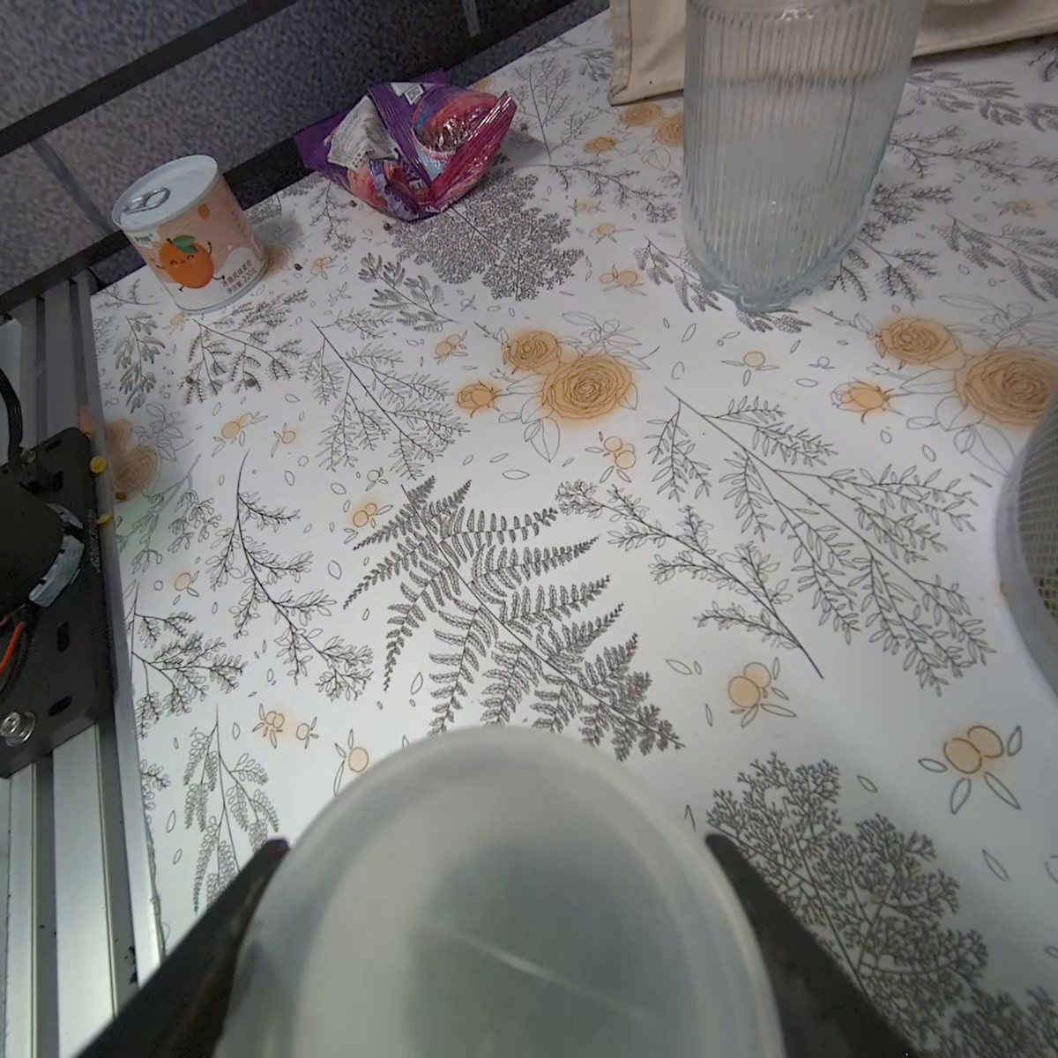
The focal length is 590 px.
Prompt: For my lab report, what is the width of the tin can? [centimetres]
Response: 6.8 cm

